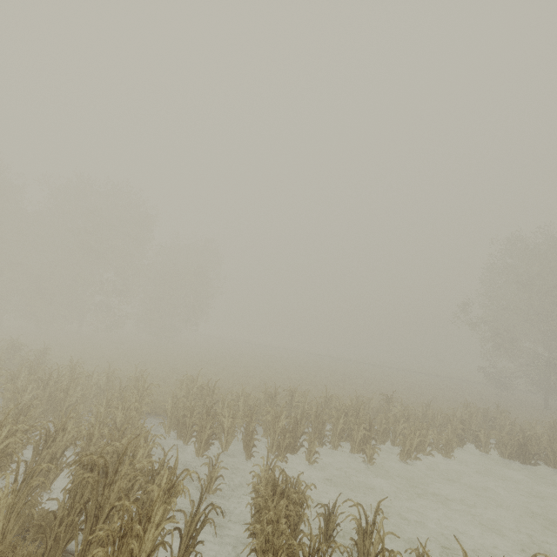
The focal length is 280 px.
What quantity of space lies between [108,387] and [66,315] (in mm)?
23499

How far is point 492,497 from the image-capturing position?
1073 cm

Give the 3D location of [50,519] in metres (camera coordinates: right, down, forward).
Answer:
(-4.49, 4.73, 5.48)

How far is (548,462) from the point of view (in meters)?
13.3

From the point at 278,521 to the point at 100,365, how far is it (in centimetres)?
1783

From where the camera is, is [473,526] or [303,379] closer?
[473,526]

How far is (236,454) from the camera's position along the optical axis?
10336 millimetres

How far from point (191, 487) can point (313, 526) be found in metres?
3.55

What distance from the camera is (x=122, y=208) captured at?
31594 mm

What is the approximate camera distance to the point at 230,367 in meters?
25.3

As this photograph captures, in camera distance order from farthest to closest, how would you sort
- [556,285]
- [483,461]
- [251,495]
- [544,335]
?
[544,335], [556,285], [483,461], [251,495]

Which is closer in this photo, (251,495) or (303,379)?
(251,495)

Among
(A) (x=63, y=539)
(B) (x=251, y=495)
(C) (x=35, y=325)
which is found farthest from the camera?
(C) (x=35, y=325)

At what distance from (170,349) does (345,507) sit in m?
27.7

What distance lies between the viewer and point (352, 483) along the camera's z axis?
32.6ft

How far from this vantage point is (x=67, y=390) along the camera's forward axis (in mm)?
9766

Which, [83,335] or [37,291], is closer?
[37,291]

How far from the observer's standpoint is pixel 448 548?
7578mm
